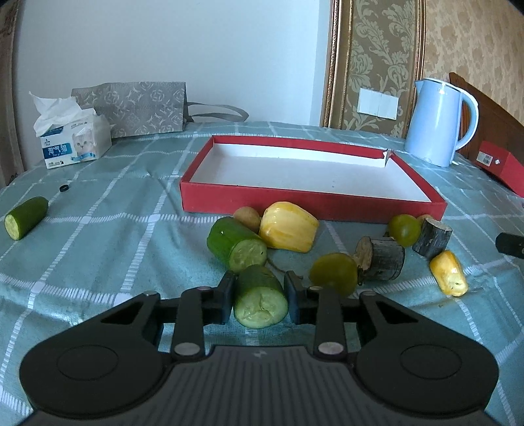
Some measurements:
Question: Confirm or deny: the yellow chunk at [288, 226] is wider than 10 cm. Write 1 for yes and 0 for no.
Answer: 0

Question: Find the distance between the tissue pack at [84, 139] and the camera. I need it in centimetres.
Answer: 34.8 cm.

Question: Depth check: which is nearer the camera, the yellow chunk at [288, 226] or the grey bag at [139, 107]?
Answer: Pretty sure it's the yellow chunk.

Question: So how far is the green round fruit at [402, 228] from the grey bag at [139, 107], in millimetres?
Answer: Straight line: 545 mm.

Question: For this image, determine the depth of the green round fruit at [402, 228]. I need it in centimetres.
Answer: It's 21.0 cm away.

